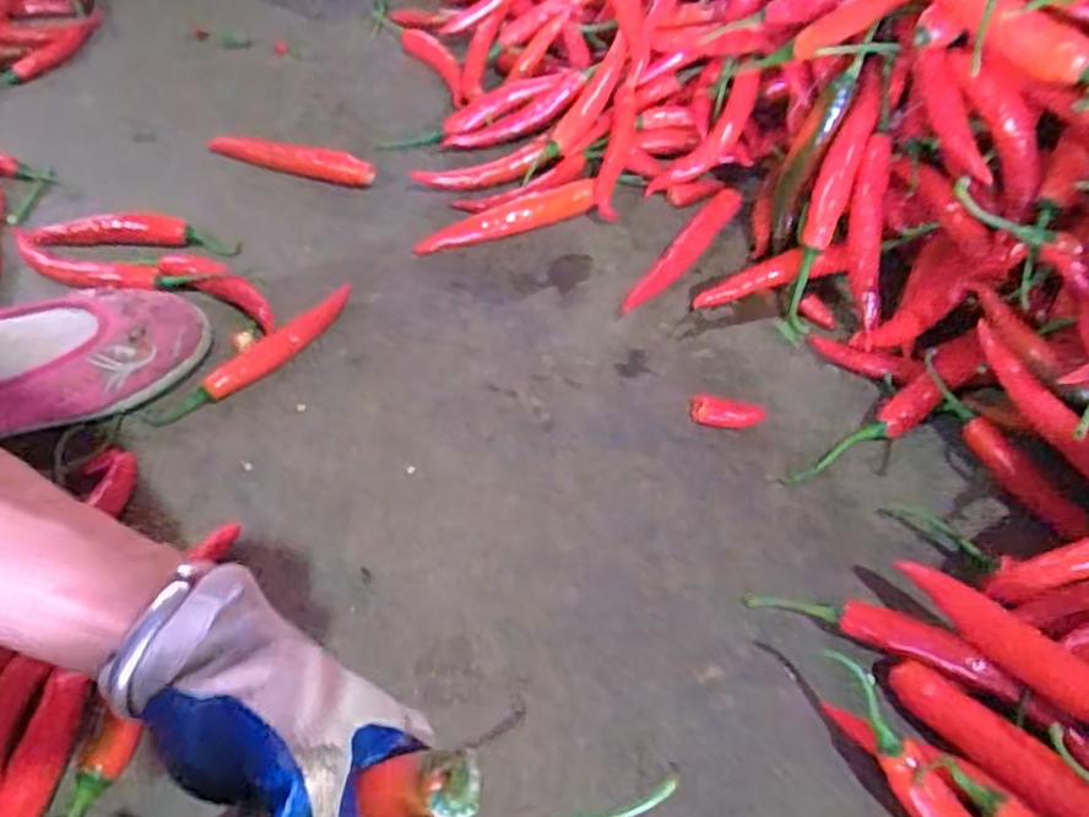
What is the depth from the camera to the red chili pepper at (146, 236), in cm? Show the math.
Edges: (26, 234), (238, 245)
True size parallel to the image plane ≈ 15.7 cm
Size in pixels = √((238 - 26)² + (245 - 234)²) = 212 px
Focal length ≈ 760 px
Depth = focal length · true size / size in pixels = 760 · 15.7 / 212 = 56.3 cm
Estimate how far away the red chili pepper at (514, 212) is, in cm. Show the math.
Edges: (413, 248), (593, 193)
True size parallel to the image plane ≈ 13.8 cm
Size in pixels = √((593 - 413)² + (248 - 193)²) = 188 px
Depth = focal length · true size / size in pixels = 760 · 13.8 / 188 = 55.8 cm
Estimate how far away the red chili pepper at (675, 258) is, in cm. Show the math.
Edges: (731, 188), (627, 312)
True size parallel to the image plane ≈ 11.4 cm
Size in pixels = √((731 - 627)² + (312 - 188)²) = 162 px
Depth = focal length · true size / size in pixels = 760 · 11.4 / 162 = 53.5 cm
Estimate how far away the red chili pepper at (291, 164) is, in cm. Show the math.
Edges: (209, 141), (376, 174)
True size parallel to the image plane ≈ 13.5 cm
Size in pixels = √((376 - 209)² + (174 - 141)²) = 170 px
Depth = focal length · true size / size in pixels = 760 · 13.5 / 170 = 60.4 cm
